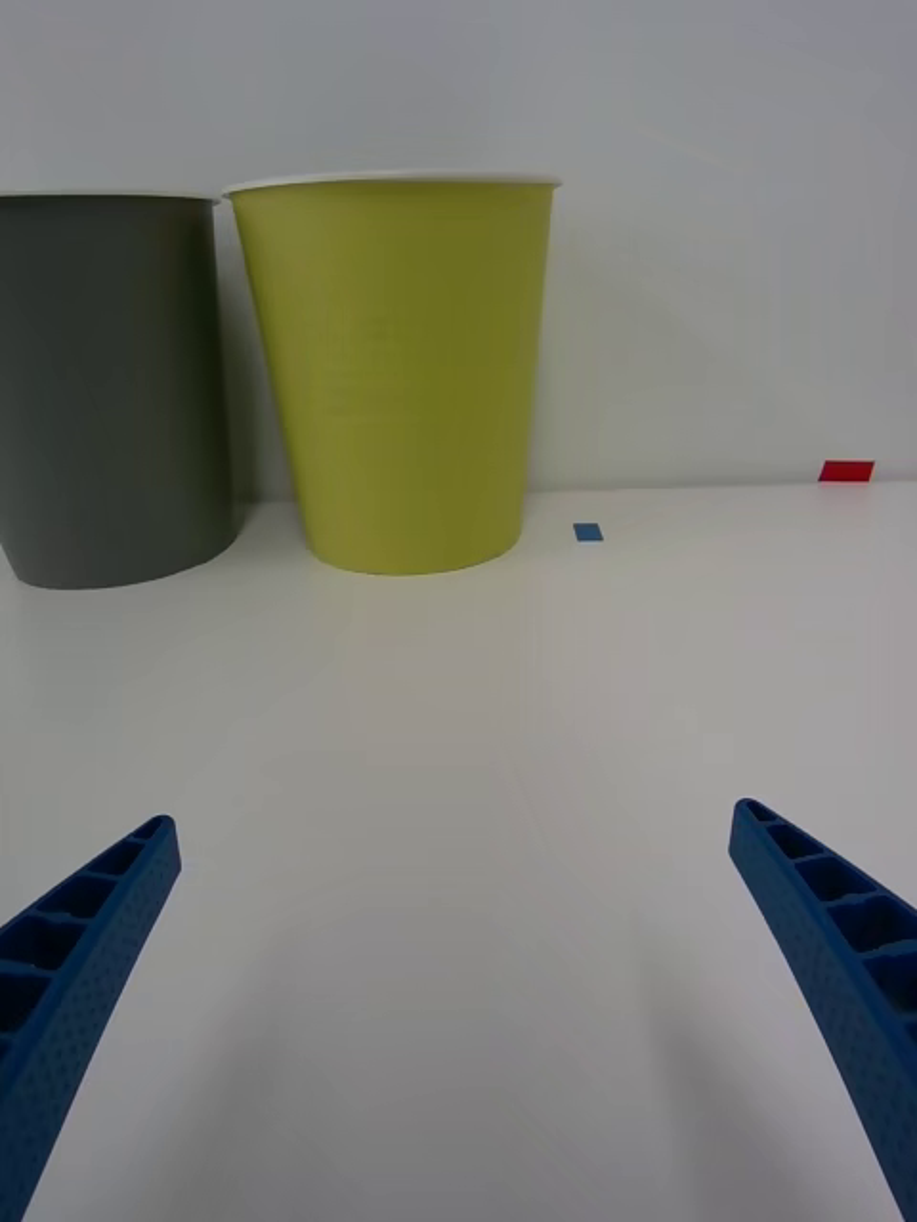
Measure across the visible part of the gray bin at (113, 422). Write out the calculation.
Actual span ~ 23.1 cm
Edge pixels: (117, 195), (117, 583)
Apparent span = 583 - 195 = 388 px
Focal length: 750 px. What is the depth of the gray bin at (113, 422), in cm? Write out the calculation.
Distance = focal length * actual span / apparent span = 750 * 23.1 / 388 = 44.7 cm
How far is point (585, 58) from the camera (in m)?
0.519
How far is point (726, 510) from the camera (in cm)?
60.1
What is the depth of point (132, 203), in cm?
40.7
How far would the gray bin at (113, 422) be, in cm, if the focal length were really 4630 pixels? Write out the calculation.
Distance = focal length * actual span / apparent span = 4630 * 23.1 / 388 = 275.7 cm
